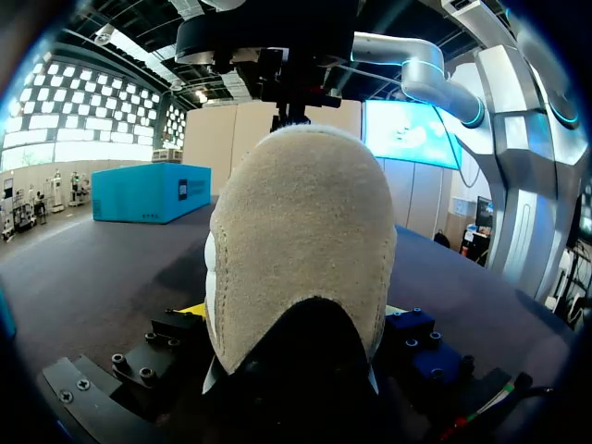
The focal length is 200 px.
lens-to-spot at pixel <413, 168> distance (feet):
7
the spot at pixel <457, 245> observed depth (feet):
7
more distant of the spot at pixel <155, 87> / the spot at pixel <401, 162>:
spot at pixel <155, 87>
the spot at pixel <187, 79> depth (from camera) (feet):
12
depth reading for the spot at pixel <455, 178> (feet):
7
